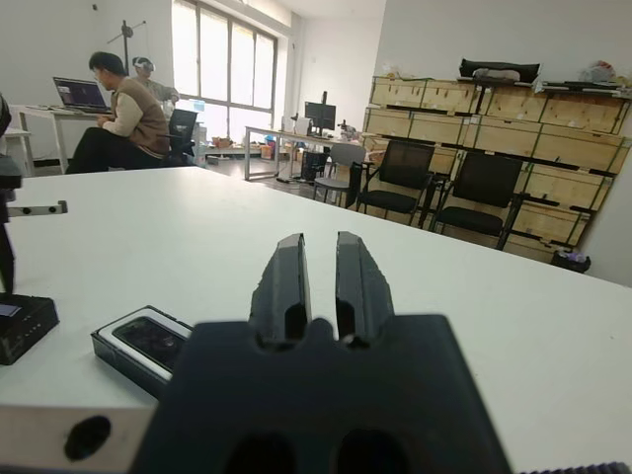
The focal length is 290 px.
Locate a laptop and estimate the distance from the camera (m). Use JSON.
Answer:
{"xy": [80, 96], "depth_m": 2.418}

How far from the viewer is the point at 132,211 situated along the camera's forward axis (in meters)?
0.515

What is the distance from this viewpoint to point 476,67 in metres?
2.456

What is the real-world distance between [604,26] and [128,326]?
142.00 inches

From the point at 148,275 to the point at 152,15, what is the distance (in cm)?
421.2

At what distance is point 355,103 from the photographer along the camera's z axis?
428.2cm

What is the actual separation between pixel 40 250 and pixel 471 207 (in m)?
2.753

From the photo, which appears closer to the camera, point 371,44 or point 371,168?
point 371,168

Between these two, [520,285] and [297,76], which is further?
[297,76]

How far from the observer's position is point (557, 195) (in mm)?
2251

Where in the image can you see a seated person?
(123,123)

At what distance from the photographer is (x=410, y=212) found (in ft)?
8.295

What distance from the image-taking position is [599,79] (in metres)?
2.245

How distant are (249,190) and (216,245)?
354 mm

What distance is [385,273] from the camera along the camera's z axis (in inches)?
17.04

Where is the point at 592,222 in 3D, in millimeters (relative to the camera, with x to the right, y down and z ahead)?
(2015, -231, 2185)

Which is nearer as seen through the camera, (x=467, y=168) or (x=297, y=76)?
(x=467, y=168)

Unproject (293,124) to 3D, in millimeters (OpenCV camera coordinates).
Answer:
(-431, -1691, 3858)

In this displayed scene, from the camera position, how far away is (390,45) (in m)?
3.066
